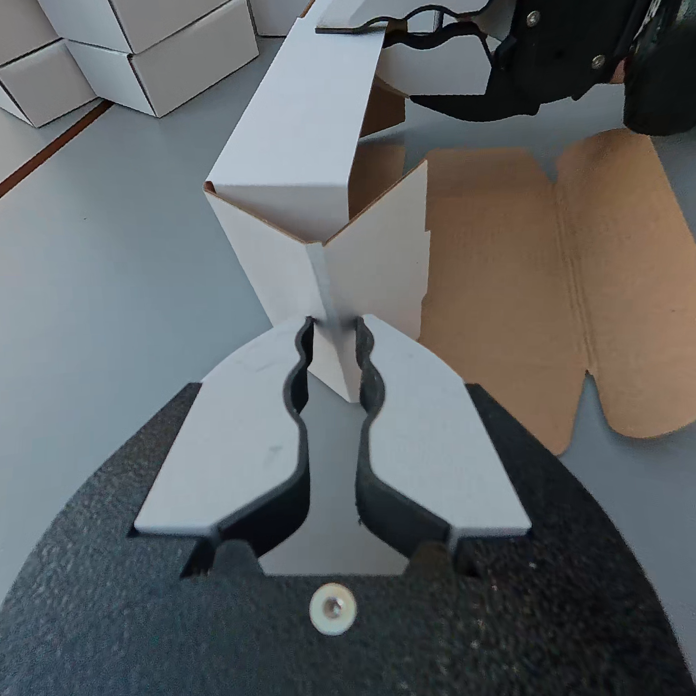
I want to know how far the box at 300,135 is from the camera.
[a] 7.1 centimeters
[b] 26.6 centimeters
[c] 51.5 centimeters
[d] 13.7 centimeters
d
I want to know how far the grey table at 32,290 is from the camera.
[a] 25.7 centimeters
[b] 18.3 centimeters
a
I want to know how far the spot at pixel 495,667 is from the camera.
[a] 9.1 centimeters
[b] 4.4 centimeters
b
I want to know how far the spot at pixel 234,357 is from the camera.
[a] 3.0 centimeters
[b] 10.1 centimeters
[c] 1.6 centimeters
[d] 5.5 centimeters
b
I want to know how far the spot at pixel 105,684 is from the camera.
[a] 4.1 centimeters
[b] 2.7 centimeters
a
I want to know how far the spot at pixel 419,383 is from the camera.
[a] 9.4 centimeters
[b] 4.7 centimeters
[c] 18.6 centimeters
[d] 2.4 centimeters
a
